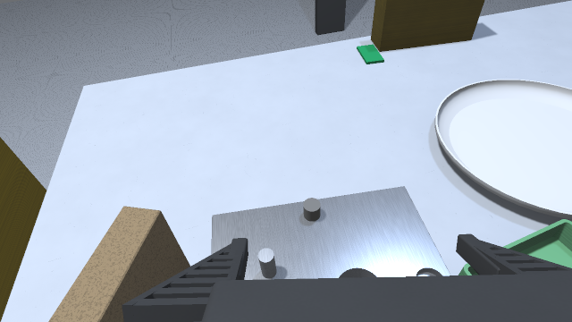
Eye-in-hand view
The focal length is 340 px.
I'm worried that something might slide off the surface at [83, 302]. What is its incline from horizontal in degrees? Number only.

0

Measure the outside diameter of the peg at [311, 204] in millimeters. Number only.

16

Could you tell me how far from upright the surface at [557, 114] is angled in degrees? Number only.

90

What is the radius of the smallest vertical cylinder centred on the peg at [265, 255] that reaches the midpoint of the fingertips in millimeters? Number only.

71

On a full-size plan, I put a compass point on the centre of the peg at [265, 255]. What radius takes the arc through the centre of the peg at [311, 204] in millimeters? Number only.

68

